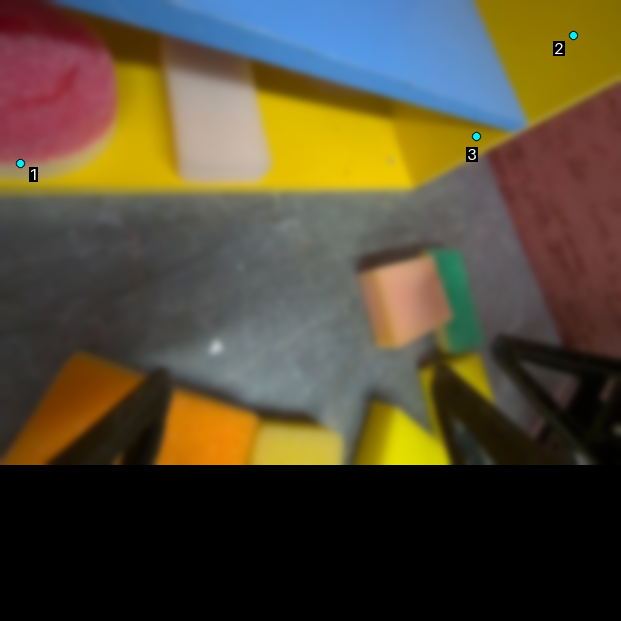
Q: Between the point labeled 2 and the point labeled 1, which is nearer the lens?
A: The point labeled 1
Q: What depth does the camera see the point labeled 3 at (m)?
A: 0.294 meters
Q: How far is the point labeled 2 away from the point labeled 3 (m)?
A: 0.097 meters
